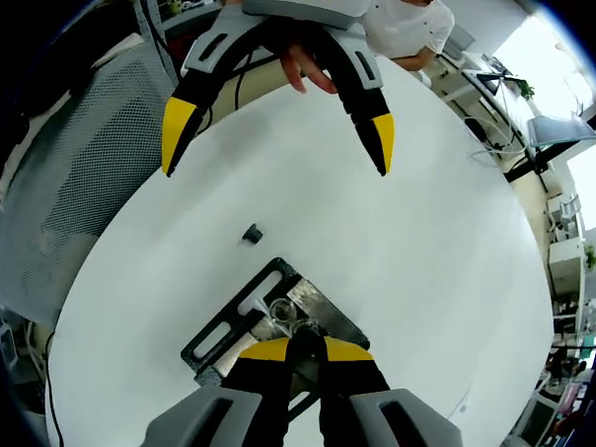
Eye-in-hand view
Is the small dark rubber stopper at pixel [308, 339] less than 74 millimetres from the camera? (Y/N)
N

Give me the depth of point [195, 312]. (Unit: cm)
17.6 centimetres

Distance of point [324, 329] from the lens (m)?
0.147 metres

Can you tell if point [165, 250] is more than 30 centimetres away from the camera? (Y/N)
N

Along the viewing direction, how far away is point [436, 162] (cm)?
27.3 centimetres

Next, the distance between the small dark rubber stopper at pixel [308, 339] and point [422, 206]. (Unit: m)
0.227 metres

